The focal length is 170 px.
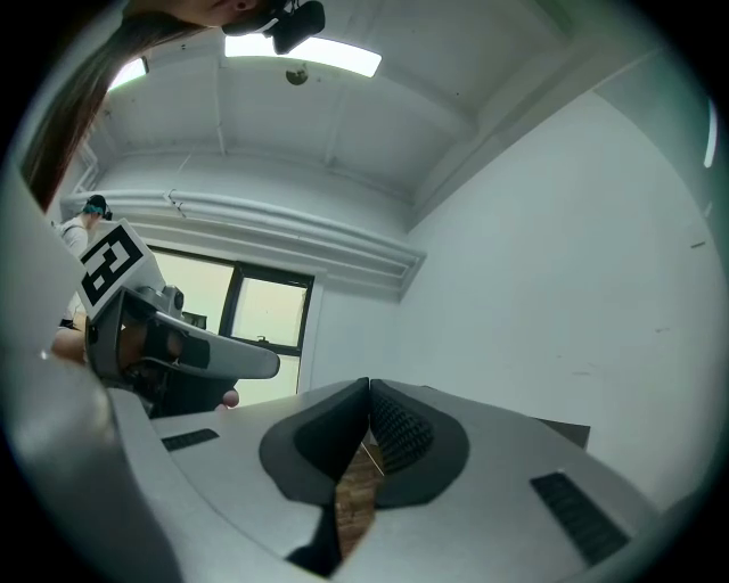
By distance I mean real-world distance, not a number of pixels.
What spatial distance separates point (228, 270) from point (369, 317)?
1884 mm

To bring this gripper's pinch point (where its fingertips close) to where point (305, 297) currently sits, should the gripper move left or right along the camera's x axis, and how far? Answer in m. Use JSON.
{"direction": "left", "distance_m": 0.748}

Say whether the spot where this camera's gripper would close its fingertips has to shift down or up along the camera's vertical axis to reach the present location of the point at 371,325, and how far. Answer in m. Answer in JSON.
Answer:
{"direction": "down", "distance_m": 0.301}

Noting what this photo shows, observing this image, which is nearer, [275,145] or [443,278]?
[443,278]

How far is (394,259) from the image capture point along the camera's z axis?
1.982m

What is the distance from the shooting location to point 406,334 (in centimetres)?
193.5

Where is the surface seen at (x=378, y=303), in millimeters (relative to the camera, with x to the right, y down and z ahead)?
(148, 100, 2118)

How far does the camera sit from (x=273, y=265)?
1.925 metres

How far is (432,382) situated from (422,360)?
0.244 meters

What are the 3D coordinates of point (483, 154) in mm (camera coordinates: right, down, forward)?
(1251, -1515, 1325)

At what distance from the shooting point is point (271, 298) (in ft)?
6.509

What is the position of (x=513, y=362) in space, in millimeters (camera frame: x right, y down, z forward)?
(861, 396, 797)

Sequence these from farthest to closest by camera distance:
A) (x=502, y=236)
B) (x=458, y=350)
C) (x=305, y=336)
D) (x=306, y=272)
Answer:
(x=306, y=272), (x=305, y=336), (x=458, y=350), (x=502, y=236)

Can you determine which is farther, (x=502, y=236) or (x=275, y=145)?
(x=275, y=145)

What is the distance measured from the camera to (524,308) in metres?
0.801

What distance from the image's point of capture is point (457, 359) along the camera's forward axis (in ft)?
3.940

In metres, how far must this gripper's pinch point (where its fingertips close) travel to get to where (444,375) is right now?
1.461

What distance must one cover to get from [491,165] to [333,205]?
178.6cm

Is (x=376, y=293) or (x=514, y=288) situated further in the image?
(x=376, y=293)

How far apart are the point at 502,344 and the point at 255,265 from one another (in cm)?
254.5

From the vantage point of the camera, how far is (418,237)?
6.725 ft

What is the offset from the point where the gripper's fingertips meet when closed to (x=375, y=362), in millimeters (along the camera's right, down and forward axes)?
(107, 734, 1832)

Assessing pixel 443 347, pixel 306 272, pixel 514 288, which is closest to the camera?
pixel 514 288

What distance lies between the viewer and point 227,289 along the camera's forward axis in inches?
68.96

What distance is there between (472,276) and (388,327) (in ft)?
3.822

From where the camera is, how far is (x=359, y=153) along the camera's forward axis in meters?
2.000

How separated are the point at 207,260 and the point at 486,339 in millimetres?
3030
